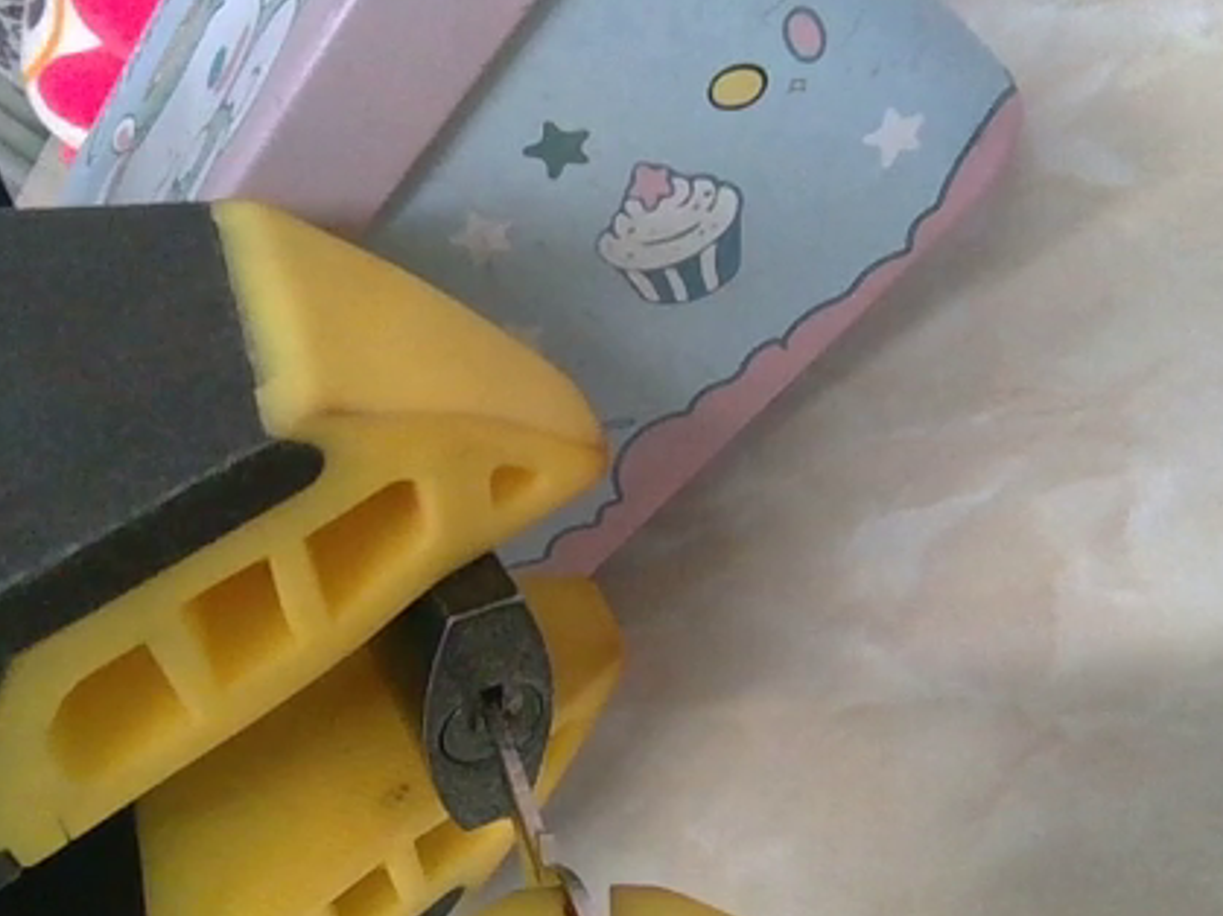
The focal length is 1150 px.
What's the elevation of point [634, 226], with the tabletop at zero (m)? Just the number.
0.056
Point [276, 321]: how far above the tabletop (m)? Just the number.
0.092
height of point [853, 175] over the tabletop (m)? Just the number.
0.042
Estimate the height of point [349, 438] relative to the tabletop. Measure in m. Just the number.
0.086
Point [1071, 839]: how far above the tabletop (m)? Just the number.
0.000
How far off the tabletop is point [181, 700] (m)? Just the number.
0.086
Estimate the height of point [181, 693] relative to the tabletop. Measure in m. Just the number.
0.087
